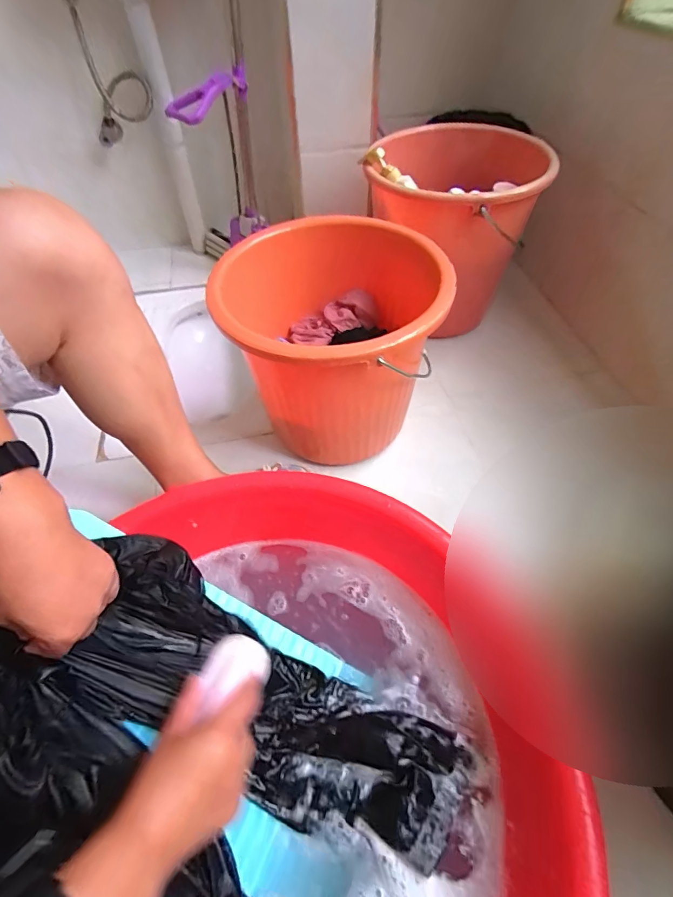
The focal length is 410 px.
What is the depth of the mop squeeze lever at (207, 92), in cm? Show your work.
Edge pixels: (166, 117), (246, 74)
Physical size ≈ 16.9 cm
Size in pixels = √((246 - 166)² + (117 - 74)²) = 91 px
Distance from the camera = focal length · physical size / size in pixels = 410 · 16.9 / 91 = 76.1 cm
